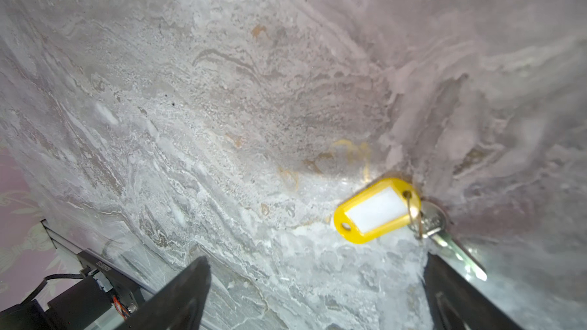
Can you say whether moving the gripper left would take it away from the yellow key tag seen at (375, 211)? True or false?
true

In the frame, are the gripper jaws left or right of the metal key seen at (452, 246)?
left

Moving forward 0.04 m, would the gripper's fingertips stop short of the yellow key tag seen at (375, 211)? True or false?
false

